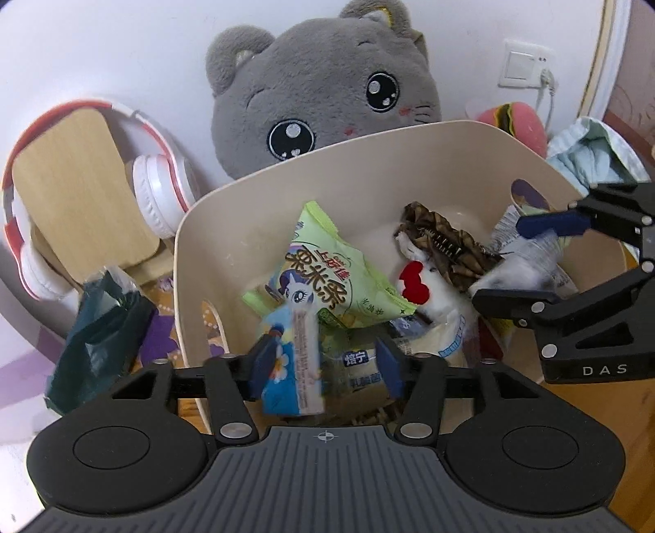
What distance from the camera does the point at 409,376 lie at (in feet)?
0.307

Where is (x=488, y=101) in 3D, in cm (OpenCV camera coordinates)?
(25.0, -26.6, 37.1)

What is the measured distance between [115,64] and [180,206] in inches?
6.28

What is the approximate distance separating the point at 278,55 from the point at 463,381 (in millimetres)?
274

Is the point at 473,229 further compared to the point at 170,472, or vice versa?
the point at 473,229

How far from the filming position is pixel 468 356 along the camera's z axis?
8.18 inches

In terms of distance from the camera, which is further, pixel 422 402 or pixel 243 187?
pixel 243 187

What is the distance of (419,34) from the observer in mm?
244

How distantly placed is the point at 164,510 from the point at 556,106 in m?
0.754

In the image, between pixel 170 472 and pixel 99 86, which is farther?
pixel 99 86

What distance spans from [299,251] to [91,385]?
9.05 inches

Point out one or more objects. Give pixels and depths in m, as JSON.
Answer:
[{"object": "wooden stand", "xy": [77, 192], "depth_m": 0.219}, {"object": "big grey cat plush", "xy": [323, 82], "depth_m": 0.236}, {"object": "brown checked cloth", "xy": [446, 242], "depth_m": 0.227}, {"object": "green snack bag", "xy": [331, 274], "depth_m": 0.209}, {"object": "red heart", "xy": [423, 290], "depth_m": 0.233}]

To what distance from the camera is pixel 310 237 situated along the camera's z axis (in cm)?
22.7

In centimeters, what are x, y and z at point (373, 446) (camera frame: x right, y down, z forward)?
(1.0, 3.7, 5.8)

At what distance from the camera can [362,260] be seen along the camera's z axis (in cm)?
23.0

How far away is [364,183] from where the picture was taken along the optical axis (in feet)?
0.864

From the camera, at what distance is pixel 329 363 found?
0.200m

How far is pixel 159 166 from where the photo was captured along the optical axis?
0.239 meters
